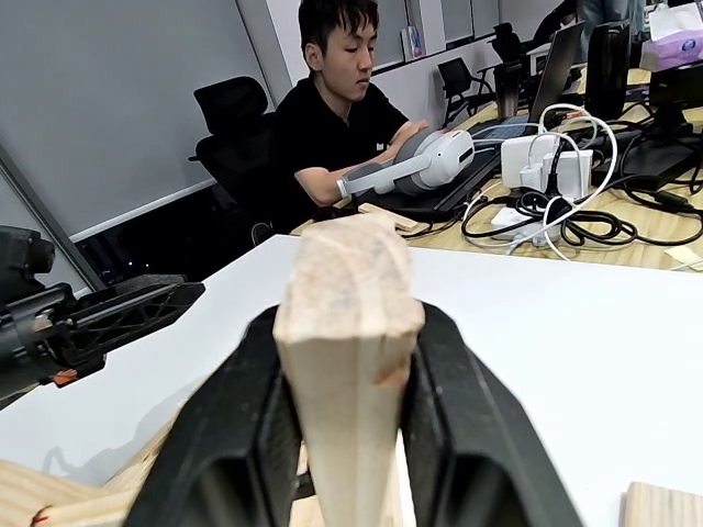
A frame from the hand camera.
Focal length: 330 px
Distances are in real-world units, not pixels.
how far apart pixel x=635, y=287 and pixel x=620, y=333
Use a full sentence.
Going straight from pixel x=635, y=287 to pixel x=620, y=333 covers 7.4 cm.
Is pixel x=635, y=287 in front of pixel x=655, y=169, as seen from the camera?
yes
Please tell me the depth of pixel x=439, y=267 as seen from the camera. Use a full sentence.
Pixel x=439, y=267 appears at a camera distance of 46.9 cm.
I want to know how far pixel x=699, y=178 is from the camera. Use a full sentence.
Measured from the camera, pixel x=699, y=178 is 48.9 cm away.
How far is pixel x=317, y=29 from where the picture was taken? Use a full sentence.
From where the picture was taken, pixel x=317, y=29 is about 84.4 cm away.
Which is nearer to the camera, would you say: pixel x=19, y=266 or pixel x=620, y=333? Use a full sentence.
From the camera's viewpoint, the closer of pixel x=19, y=266 and pixel x=620, y=333 is pixel x=19, y=266.
